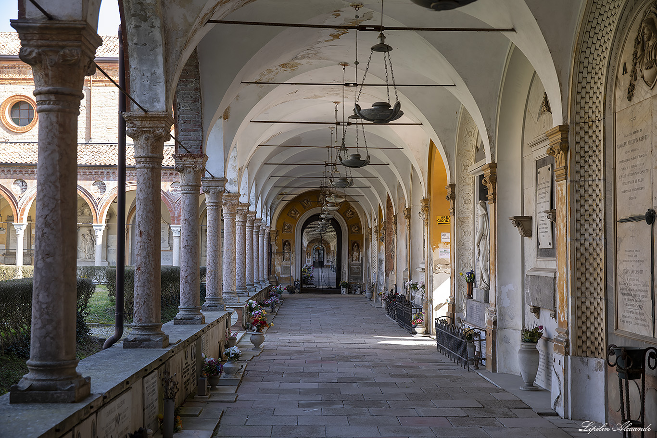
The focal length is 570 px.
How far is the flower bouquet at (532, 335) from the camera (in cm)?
795.7
